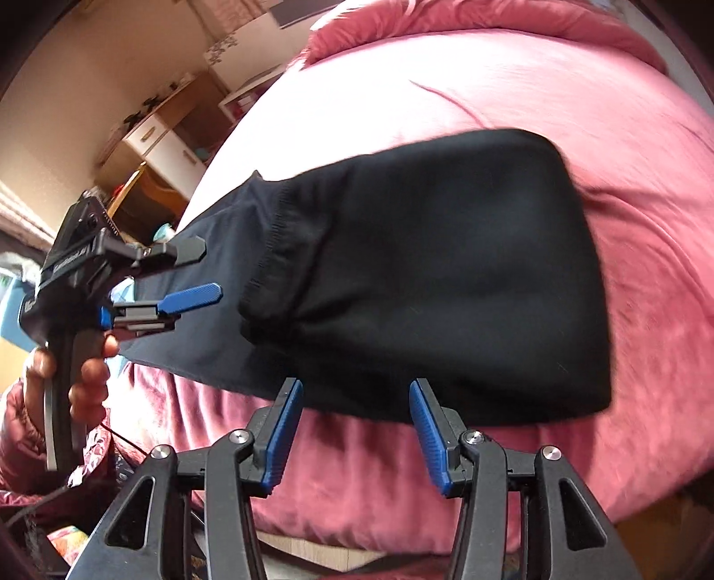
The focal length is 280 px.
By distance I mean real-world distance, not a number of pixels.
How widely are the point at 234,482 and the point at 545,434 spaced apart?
0.507 ft

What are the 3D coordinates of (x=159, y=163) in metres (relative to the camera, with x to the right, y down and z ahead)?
(-1.020, -0.781, 1.026)

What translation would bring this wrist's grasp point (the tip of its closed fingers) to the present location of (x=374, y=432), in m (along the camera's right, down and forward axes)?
(0.012, 0.041, 0.035)

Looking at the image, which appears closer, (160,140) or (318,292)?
(318,292)

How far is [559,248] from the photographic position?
119 millimetres

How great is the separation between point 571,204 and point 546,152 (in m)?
0.044

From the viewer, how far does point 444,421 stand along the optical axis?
8.7 cm

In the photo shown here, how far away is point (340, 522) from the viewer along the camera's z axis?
0.472ft

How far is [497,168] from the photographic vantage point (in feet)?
0.469

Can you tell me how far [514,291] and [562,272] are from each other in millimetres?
31

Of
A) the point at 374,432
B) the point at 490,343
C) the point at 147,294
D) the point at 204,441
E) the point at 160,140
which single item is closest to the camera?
the point at 490,343

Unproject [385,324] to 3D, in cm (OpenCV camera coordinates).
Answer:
(1.8, 0.7, 15.7)

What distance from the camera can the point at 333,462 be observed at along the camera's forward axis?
0.541ft

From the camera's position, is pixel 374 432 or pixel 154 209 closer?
pixel 374 432

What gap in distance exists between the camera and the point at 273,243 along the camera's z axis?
19.1cm

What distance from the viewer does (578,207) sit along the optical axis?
0.389ft

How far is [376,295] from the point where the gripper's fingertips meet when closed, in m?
0.060

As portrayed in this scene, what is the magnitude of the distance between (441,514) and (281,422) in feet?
0.407

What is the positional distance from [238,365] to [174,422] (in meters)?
0.126

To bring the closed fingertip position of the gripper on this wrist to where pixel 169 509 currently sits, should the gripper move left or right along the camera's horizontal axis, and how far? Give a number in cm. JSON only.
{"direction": "left", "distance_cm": 4.4}

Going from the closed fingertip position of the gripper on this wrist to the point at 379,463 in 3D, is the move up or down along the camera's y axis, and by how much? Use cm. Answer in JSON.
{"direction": "down", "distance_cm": 5.9}

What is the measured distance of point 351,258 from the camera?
0.175m

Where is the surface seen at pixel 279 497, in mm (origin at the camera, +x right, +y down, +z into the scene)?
(-55, 137, 165)

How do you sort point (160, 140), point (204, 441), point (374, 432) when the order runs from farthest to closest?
point (160, 140), point (204, 441), point (374, 432)

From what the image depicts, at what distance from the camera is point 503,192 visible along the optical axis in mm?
141
